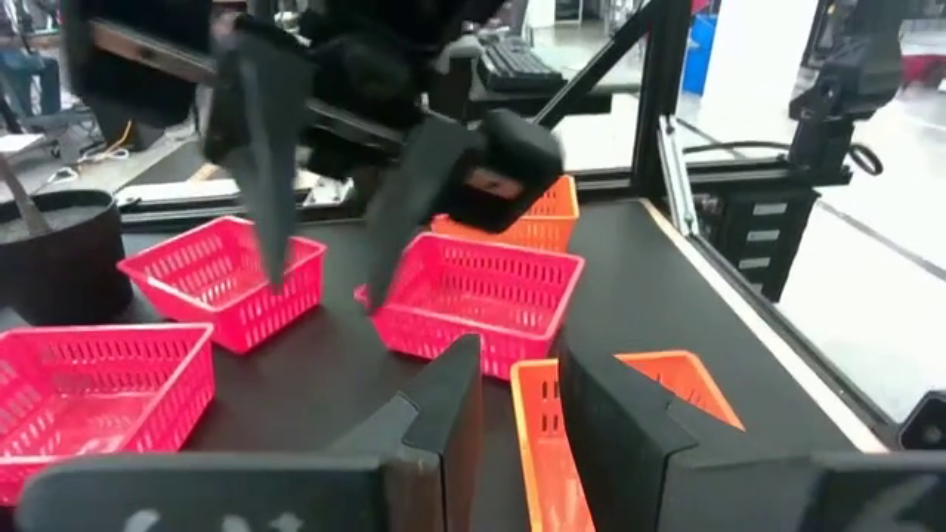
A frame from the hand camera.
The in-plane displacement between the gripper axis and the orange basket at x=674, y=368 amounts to 4.3 inches to the right and 4.0 inches down.
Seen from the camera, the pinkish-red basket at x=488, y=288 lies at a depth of 17.5 inches.
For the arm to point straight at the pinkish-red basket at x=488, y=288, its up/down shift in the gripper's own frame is 4.4 inches down.
